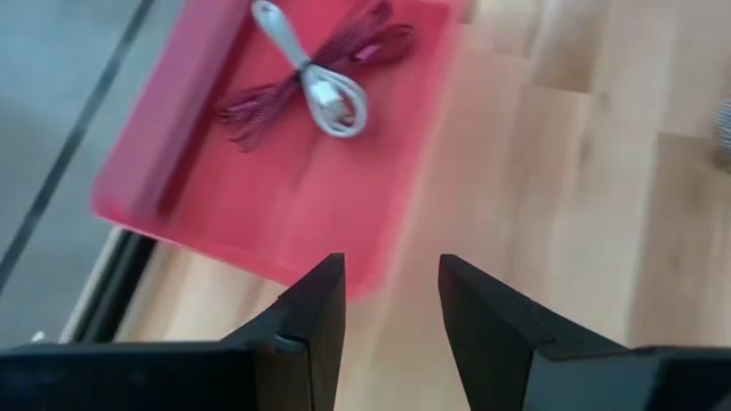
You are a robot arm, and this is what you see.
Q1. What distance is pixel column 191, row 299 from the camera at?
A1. about 25.1 cm

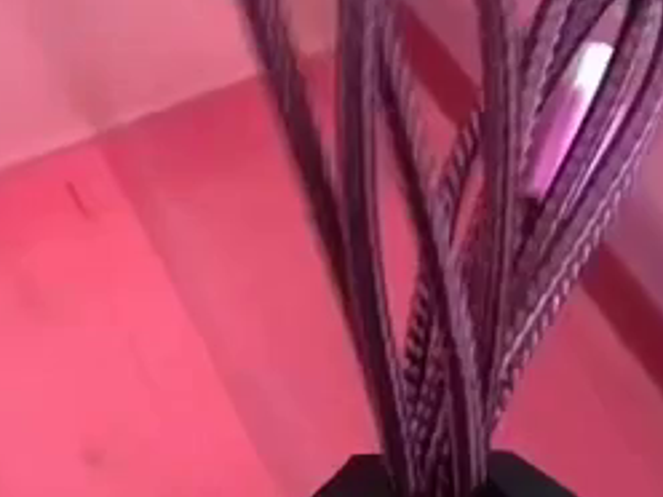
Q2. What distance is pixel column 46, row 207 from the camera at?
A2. about 23.6 cm

